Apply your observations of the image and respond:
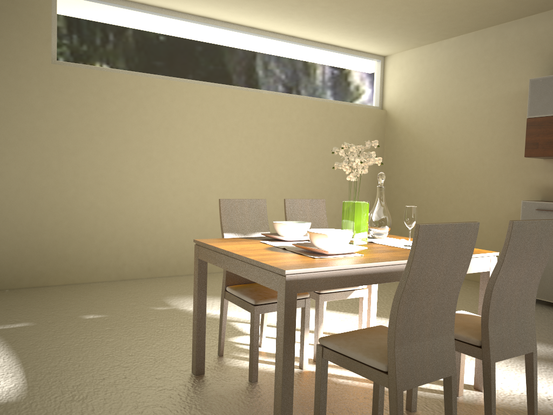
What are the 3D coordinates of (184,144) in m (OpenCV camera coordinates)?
(-1.05, -0.71, 5.44)

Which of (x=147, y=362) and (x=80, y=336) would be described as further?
(x=80, y=336)

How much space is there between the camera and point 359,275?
2.15 meters

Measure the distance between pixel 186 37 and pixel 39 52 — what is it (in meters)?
1.60

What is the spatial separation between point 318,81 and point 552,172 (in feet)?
10.0

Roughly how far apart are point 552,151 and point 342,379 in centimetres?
331

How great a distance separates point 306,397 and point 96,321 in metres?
1.96

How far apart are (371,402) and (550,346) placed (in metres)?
1.80

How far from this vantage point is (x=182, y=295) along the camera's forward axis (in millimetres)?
4640

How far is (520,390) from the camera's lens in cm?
273

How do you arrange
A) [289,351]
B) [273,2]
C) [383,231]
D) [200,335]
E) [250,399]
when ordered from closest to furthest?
1. [289,351]
2. [250,399]
3. [200,335]
4. [383,231]
5. [273,2]

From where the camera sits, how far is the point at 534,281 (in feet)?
7.29

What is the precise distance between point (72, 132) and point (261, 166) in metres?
2.20

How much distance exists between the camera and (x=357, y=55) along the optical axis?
6.80 metres

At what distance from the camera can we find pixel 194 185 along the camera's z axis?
5.54 metres

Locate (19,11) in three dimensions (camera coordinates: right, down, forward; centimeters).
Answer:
(-242, -184, 451)

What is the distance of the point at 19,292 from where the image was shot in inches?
180

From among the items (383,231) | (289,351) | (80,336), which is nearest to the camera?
(289,351)

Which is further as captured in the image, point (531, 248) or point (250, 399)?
point (250, 399)

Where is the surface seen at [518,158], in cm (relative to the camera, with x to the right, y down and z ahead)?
(267, -54, 528)

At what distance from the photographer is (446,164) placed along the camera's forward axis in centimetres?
610

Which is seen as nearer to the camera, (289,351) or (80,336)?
(289,351)

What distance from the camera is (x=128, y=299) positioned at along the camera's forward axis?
4415 mm
